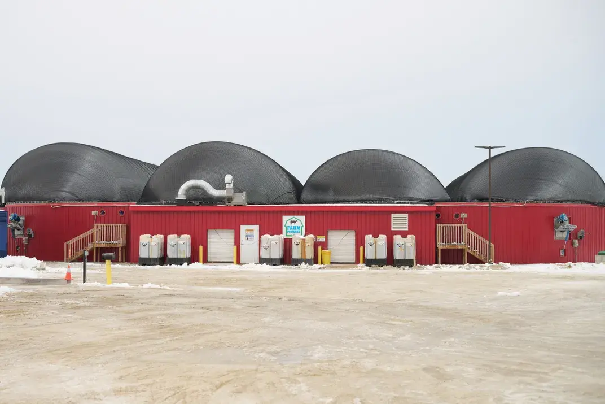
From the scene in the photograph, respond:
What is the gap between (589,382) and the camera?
878 centimetres

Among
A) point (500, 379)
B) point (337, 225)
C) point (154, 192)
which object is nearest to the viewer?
point (500, 379)

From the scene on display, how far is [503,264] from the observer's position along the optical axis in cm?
3256

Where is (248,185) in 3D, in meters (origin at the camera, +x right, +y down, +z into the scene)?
(-3.38, -1.06, 40.34)

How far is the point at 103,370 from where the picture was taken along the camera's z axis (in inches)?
368

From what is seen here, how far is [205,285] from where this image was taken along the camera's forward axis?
899 inches

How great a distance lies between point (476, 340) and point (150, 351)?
587 centimetres

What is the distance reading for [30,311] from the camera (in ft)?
50.5

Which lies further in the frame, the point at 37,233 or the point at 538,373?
the point at 37,233

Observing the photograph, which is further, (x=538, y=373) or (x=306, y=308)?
(x=306, y=308)

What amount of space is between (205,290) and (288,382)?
12.7 meters

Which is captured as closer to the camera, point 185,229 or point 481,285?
point 481,285

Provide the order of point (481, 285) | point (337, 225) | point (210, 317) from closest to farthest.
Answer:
point (210, 317) < point (481, 285) < point (337, 225)

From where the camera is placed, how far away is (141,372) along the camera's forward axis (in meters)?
9.17

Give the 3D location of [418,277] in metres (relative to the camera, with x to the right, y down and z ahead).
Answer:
(4.80, 3.13, 26.67)

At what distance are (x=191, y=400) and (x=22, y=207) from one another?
37.2m

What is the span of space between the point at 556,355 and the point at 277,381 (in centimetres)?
486

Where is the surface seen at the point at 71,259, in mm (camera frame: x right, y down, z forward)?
(-13759, 3402, 38438)

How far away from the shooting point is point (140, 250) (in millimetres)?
35562

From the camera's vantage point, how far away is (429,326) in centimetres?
1364

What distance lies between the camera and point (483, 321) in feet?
47.4

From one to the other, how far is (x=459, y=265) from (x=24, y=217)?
27005 millimetres

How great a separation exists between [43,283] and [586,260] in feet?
97.7
